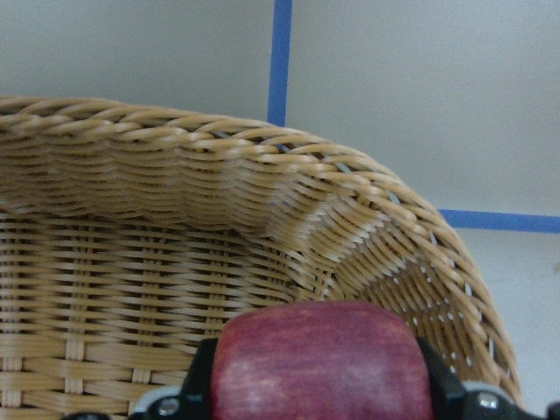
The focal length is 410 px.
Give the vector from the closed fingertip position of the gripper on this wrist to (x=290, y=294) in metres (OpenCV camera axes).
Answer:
(-0.007, -0.014, 0.052)

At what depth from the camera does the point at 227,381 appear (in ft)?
0.410

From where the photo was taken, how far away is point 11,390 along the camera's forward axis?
0.642 feet

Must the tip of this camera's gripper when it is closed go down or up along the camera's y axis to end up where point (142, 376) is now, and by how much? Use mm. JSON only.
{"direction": "down", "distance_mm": 25}

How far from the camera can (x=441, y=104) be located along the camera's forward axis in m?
0.238

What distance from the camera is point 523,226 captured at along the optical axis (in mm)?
243

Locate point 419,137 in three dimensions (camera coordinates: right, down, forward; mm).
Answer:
(80, -42, 237)

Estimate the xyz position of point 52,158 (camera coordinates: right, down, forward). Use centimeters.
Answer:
(-9.5, -2.1, 16.8)

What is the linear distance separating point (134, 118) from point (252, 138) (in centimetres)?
4.5

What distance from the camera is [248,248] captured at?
0.212 meters

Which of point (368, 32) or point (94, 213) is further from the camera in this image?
point (368, 32)

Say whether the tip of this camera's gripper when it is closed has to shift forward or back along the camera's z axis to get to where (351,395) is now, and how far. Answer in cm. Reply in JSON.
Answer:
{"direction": "back", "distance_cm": 4.0}

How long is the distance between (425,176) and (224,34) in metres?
0.139

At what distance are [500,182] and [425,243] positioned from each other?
4.37 inches

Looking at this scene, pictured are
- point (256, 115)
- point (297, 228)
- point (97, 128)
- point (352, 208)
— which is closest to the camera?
point (97, 128)

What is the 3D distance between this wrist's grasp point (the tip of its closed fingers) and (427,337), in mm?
59

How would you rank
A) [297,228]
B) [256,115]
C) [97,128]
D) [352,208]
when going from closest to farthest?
1. [97,128]
2. [352,208]
3. [297,228]
4. [256,115]

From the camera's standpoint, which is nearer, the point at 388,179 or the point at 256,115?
the point at 388,179

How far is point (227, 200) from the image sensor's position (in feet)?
0.620

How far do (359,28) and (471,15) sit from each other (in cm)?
6.8

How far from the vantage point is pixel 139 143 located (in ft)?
0.523

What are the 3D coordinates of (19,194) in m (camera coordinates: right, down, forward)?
(-0.122, -0.007, 0.189)

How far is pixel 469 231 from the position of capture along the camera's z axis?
241mm

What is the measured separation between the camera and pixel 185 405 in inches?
4.34

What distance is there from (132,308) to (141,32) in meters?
0.146

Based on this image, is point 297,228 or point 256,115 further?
point 256,115

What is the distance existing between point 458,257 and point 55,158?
0.169 m
